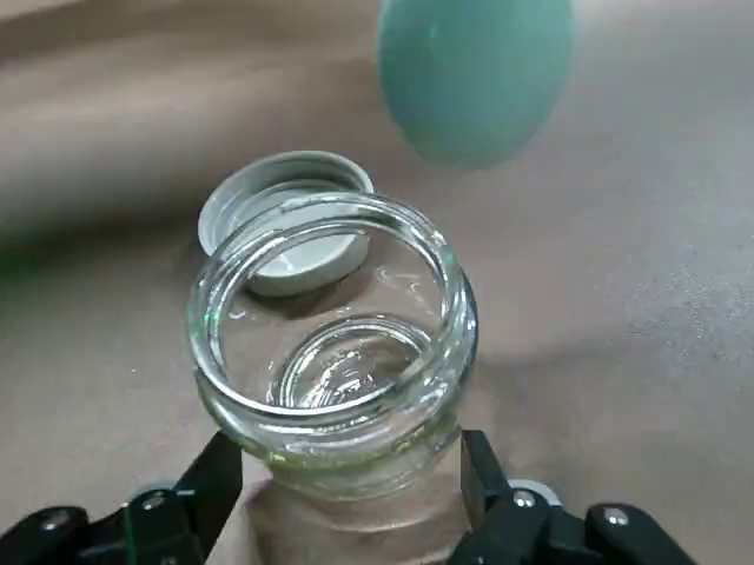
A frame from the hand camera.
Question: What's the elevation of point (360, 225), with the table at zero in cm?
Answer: 6.6 centimeters

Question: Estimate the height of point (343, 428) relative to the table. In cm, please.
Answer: 6.5 centimeters

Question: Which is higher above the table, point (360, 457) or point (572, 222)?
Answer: point (360, 457)

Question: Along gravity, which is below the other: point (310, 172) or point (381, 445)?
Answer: point (310, 172)

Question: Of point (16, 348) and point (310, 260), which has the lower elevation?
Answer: point (16, 348)

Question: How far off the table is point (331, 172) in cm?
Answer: 1.9 centimeters

